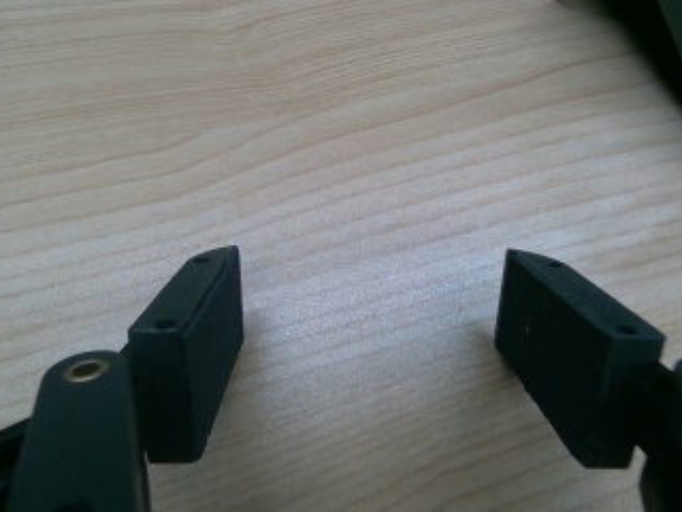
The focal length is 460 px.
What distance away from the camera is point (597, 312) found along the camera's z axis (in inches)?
2.70

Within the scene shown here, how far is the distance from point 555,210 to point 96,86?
14.5 cm

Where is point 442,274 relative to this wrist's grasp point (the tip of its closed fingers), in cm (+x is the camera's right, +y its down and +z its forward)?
(1.9, -0.2, 0.4)

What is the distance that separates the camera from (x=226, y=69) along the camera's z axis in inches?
5.97

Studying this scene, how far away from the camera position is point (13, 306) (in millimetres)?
107

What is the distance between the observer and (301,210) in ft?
0.409

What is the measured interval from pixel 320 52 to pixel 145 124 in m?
0.064

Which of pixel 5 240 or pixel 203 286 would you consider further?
pixel 5 240

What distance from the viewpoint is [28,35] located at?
0.513 ft

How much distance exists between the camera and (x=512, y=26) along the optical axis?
0.558ft

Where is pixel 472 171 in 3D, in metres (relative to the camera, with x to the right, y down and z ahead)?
(0.038, -0.024, 0.134)

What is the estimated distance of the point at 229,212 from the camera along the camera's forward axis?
0.404 feet

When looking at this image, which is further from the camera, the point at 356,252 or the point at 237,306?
the point at 356,252

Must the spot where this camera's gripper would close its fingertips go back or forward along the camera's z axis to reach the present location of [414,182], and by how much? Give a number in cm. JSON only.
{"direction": "forward", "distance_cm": 1.8}

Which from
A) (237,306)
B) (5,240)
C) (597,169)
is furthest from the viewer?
(597,169)

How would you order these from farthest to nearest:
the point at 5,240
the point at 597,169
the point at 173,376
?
1. the point at 597,169
2. the point at 5,240
3. the point at 173,376

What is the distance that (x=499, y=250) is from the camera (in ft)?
0.398

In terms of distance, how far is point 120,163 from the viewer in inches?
5.11

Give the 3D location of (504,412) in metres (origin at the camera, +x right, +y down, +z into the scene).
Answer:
(0.035, 0.034, 0.101)

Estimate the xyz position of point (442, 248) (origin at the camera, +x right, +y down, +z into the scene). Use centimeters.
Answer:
(2.6, -0.2, 12.1)

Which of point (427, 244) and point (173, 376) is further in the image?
point (427, 244)

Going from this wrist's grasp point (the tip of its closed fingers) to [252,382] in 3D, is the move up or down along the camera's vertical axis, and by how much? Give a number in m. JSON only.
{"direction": "down", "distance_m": 0.021}

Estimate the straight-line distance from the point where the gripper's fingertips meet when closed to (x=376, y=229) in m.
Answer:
0.017

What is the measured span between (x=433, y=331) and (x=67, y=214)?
10.0 cm

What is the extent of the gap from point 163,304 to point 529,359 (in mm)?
63

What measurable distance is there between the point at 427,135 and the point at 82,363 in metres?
0.113
